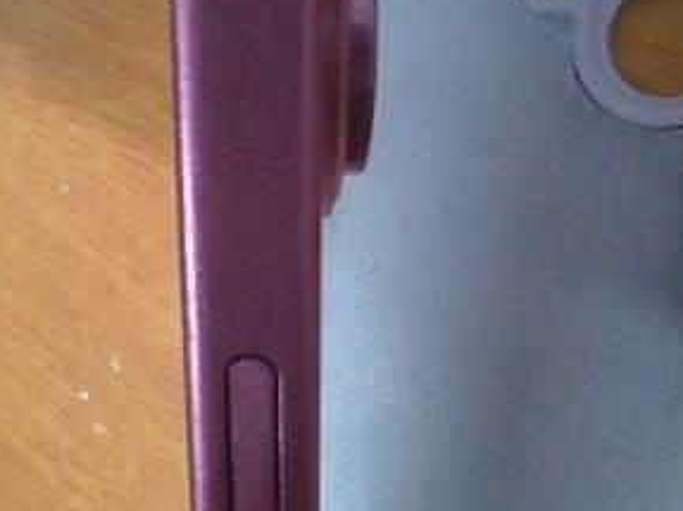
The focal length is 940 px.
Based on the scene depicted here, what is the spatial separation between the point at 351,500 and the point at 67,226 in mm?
88

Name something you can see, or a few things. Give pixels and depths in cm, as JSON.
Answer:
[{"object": "phone", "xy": [253, 158], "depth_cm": 4.8}, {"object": "case", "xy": [548, 322], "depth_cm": 14.6}]

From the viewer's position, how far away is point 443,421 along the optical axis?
0.158 m

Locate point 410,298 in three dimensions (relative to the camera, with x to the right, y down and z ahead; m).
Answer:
(0.011, 0.007, 0.158)

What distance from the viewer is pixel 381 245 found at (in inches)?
6.26

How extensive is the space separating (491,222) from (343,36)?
0.100 m

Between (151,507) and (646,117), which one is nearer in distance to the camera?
(646,117)

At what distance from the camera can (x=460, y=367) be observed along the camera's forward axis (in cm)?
15.5

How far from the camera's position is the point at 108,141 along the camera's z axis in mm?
194

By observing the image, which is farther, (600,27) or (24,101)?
(24,101)

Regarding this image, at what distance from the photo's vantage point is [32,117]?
20.6 cm

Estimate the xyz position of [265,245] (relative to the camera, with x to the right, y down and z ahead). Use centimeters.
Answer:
(-0.4, -0.1, 4.9)

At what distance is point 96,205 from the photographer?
199mm

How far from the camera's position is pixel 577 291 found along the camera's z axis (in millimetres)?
143

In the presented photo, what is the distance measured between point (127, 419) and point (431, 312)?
8.1 centimetres

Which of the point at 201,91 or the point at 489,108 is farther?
the point at 489,108

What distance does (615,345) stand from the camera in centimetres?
14.1
